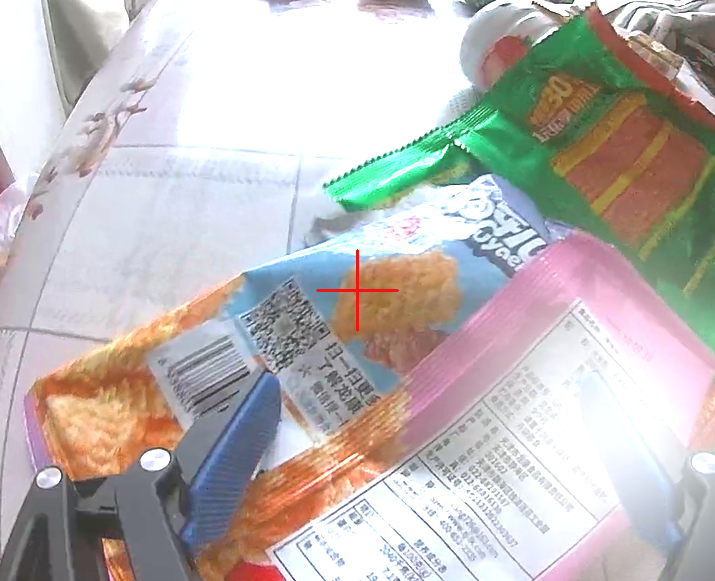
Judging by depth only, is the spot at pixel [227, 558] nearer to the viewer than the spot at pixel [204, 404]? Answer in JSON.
{"result": true}
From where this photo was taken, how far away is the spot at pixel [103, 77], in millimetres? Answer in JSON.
{"result_mm": 220}
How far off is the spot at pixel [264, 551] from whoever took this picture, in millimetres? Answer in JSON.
{"result_mm": 95}
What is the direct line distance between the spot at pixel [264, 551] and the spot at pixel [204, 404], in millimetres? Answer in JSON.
{"result_mm": 45}
